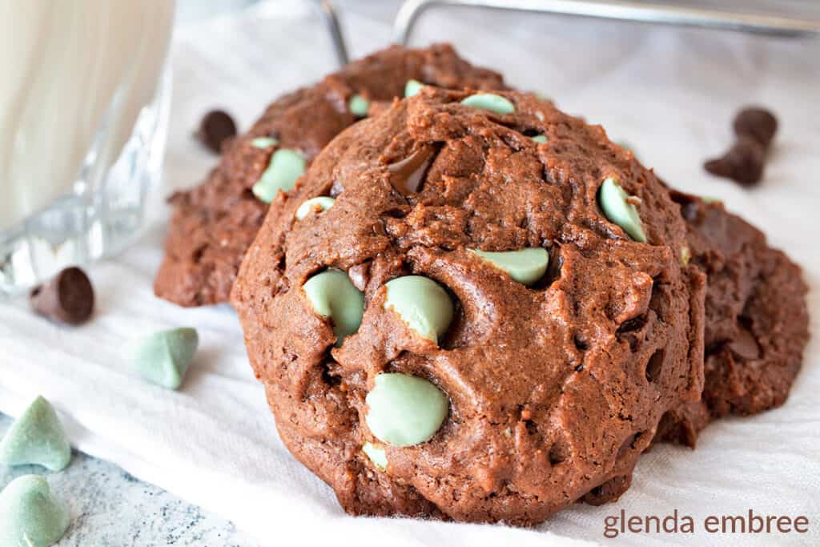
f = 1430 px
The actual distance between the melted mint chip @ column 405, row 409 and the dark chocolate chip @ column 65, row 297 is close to 8 cm.
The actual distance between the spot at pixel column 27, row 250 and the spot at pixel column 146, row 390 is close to 5 cm.
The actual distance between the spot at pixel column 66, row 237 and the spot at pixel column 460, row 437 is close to 11 cm.
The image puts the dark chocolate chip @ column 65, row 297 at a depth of 25 cm.
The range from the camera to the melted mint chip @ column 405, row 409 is 19 cm.
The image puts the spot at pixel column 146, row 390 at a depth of 23 cm.
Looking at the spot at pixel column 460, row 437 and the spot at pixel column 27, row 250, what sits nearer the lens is the spot at pixel column 460, row 437.
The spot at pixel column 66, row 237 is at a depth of 27 cm.
